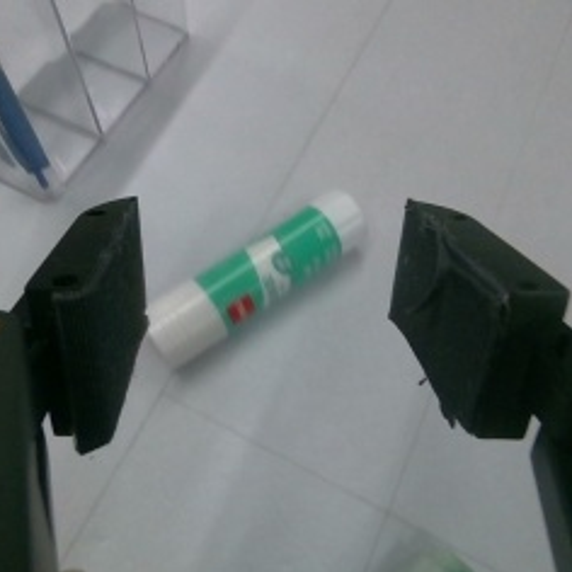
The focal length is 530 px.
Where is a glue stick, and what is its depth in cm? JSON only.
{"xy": [260, 277], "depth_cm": 19.8}
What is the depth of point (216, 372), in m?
0.21
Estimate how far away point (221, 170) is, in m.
0.25
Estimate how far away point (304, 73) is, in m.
0.27
